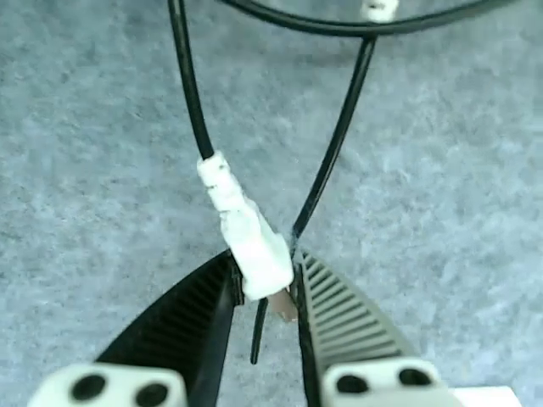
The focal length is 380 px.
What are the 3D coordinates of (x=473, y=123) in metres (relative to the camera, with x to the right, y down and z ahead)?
(0.065, -0.026, 0.125)

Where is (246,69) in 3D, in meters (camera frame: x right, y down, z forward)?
(-0.008, -0.042, 0.120)

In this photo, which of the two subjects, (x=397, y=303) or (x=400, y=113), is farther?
(x=397, y=303)

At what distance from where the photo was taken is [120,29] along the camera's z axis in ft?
0.380

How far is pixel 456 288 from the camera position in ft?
0.510

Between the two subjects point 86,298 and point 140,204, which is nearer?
point 140,204

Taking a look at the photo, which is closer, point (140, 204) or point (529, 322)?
point (140, 204)

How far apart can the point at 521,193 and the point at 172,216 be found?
0.413 feet

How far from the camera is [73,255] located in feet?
0.500

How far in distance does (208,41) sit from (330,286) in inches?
3.18

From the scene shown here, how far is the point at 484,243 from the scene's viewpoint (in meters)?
0.145

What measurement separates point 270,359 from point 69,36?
0.491ft

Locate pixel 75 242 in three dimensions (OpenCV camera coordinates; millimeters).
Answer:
(-77, 15, 150)

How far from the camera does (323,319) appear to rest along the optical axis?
93mm

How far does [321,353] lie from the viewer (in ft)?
0.272

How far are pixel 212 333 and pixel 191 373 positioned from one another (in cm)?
1.4

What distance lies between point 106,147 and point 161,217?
31mm

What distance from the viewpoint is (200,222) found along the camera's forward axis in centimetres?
14.4

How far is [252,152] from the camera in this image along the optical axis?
13.1cm

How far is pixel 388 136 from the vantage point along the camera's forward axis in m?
0.128

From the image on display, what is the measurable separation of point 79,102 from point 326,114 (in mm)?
81

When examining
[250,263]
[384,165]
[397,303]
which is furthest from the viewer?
[397,303]

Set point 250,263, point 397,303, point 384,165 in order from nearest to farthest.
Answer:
point 250,263 < point 384,165 < point 397,303
